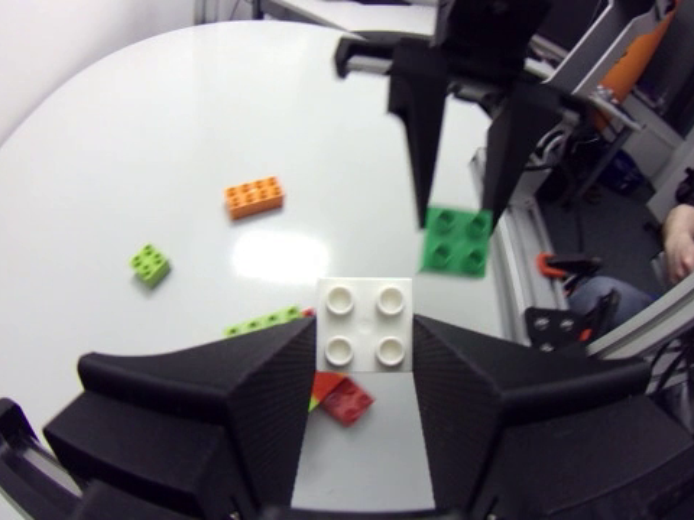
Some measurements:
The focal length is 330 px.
- Need the closer of the green brick at (x=457, y=240) and the white brick at (x=365, y=324) to the camera. Tell me briefly.
- The white brick is in front.
- Pixel (x=531, y=28) is it farther from camera than pixel (x=96, y=123)? Return a boolean.
- false
- Let me know whether pixel (x=516, y=327) is farther from the camera than 0.6 m. Return a boolean.
- false
- Tell me the depth offset from pixel (x=127, y=71) to pixel (x=314, y=33). Tell me briefly.
- Depth difference is 0.212 m.
- Compute the depth of pixel (x=96, y=285) in camera coordinates. Tell me briefly.
- Somewhere near 0.266 m.
- Between pixel (x=96, y=285) and the green brick at (x=457, y=240), how far is it? Tell me briefly.
- It's about 0.335 m.
- From the camera, how far is pixel (x=177, y=132)? Tell me briefly.
- Looks like 0.406 m.
